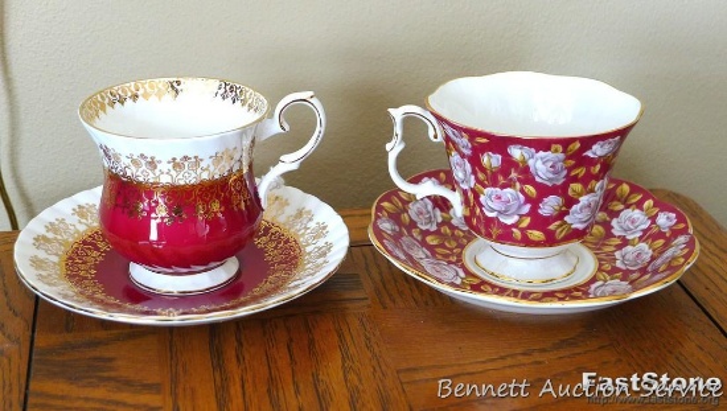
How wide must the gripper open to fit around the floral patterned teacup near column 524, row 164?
3.7 inches.
